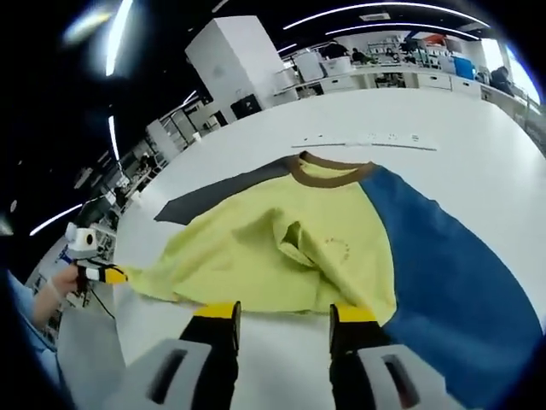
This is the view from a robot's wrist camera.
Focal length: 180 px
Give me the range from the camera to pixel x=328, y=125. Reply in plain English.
From the viewpoint of this photo, pixel x=328, y=125 is 15.5 inches away.

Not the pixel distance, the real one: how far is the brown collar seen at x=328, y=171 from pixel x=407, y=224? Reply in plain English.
A string stretched from the brown collar seen at x=328, y=171 to pixel x=407, y=224 would measure 5.3 inches.

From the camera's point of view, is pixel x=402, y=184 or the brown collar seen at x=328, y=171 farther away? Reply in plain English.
Between the brown collar seen at x=328, y=171 and pixel x=402, y=184, the greater distance from the camera belongs to the brown collar seen at x=328, y=171.

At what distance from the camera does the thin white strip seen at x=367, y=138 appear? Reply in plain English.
The distance from the camera to the thin white strip seen at x=367, y=138 is 11.1 inches.

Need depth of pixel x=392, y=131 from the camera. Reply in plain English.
The distance from the camera to pixel x=392, y=131 is 10.5 inches.

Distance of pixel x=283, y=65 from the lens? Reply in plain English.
In camera coordinates, pixel x=283, y=65 has a depth of 87.2 inches.

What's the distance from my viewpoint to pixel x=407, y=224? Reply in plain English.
Pixel x=407, y=224 has a depth from the camera of 5.6 inches.

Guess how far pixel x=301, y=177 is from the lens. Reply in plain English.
From the lens, pixel x=301, y=177 is about 10.3 inches away.

